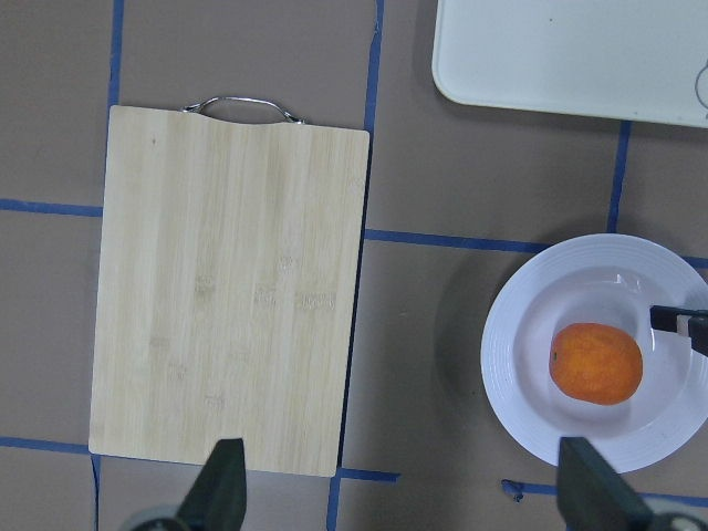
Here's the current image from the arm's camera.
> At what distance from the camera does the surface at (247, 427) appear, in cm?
49.9 centimetres or so.
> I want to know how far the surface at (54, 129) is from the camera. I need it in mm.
The depth is 487 millimetres.
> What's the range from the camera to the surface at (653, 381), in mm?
Maybe 494 millimetres.
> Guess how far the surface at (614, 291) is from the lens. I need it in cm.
48.5 centimetres from the camera.
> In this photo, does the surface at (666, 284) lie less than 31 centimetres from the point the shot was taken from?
No.
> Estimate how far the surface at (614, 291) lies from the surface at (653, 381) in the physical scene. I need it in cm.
Somewhere around 9.7 centimetres.
